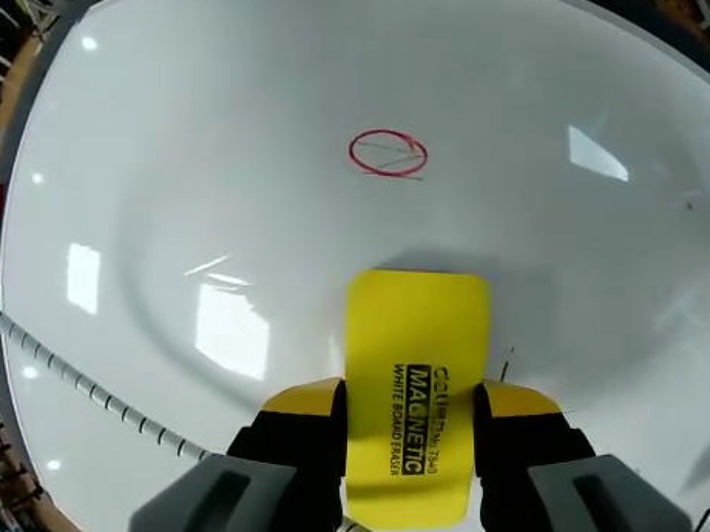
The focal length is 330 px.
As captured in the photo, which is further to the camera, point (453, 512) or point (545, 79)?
point (545, 79)

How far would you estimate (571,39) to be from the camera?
12.5cm

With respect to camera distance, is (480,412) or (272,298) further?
(272,298)

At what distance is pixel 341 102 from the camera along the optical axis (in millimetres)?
139

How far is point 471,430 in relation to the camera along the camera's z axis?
0.313ft

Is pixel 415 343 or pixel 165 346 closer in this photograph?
pixel 415 343

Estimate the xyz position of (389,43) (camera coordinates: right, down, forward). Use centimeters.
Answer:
(1.3, -11.3, 13.7)

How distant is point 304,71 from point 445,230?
106 millimetres

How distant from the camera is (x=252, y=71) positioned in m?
0.146

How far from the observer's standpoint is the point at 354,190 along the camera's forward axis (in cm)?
13.8

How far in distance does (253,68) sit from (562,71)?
0.553 ft

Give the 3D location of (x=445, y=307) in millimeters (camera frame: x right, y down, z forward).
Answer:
(29, 14, 101)

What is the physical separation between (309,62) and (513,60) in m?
0.107

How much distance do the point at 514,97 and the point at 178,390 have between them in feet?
0.752

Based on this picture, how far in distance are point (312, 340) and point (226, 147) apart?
0.101 m

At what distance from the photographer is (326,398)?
0.301 feet

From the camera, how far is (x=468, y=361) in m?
0.098

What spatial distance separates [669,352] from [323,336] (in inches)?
7.59

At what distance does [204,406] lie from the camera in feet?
0.477

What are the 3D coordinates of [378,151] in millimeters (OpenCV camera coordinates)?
(10, -50, 137)

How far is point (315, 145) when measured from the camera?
0.460 ft
